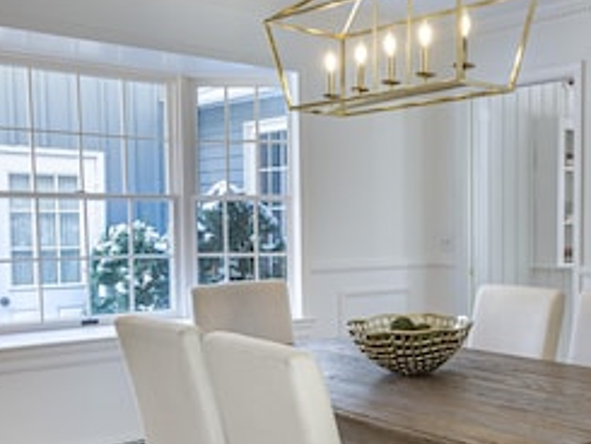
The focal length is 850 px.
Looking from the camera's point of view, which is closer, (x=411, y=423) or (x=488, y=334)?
(x=411, y=423)

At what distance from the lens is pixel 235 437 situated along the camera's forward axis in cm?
211

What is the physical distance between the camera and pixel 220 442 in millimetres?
2242

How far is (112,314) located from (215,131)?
1200 mm

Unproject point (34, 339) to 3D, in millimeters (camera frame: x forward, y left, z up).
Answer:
(4466, 1223, -582)

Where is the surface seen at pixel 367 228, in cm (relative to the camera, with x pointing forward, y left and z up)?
(540, -46, -4)

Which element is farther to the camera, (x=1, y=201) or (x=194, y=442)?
(x=1, y=201)

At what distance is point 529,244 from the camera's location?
18.7 ft

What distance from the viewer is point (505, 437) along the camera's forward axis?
1865 mm

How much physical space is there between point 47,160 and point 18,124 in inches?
8.3

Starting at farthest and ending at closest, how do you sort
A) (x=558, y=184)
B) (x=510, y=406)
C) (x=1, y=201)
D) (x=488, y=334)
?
(x=558, y=184), (x=1, y=201), (x=488, y=334), (x=510, y=406)

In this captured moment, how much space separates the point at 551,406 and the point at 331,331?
308cm

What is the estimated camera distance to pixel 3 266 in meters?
4.61

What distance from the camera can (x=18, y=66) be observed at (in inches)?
185

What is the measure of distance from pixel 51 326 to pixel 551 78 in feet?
9.92

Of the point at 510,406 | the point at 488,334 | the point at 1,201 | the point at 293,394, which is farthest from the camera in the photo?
the point at 1,201

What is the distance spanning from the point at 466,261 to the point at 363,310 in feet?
2.60

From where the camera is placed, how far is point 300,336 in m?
5.07

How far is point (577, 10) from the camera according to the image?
4670mm

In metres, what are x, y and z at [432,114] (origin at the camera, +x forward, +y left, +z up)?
(5.75, -0.93, 0.72)

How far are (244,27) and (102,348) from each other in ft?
6.19

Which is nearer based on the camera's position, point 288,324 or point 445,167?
point 288,324

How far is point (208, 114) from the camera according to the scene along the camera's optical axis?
5215 mm
